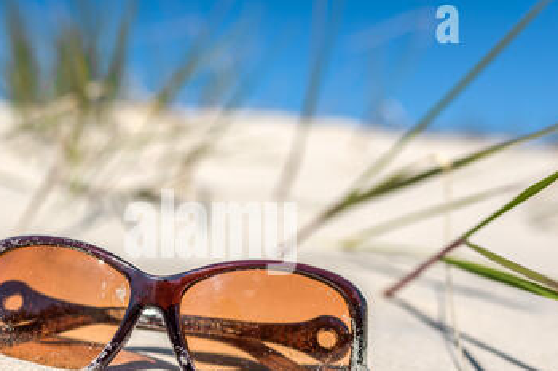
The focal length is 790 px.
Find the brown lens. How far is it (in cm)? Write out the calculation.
Location: (268, 339)
Edge pixels: (180, 306), (348, 368)
Size in pixels = √((348 − 180)² + (368 − 306)²) = 179 px
Real size ≈ 6.5 cm
Distance from the camera = focal length × real size ÷ size in pixels = 790 × 6.5 ÷ 179 = 28.7 cm
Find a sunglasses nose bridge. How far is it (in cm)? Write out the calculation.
Location: (157, 293)
Edge pixels: (137, 292), (176, 292)
Size in pixels = 176 − 137 = 39 px
Real size ≈ 1.4 cm
Distance from the camera = focal length × real size ÷ size in pixels = 790 × 1.4 ÷ 39 = 28.4 cm
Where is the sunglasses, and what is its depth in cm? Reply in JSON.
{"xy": [198, 316], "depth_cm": 29.4}
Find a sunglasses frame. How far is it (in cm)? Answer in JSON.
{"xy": [171, 316], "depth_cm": 28.3}
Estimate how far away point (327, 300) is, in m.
0.278
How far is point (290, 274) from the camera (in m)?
0.281
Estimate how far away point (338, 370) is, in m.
0.271
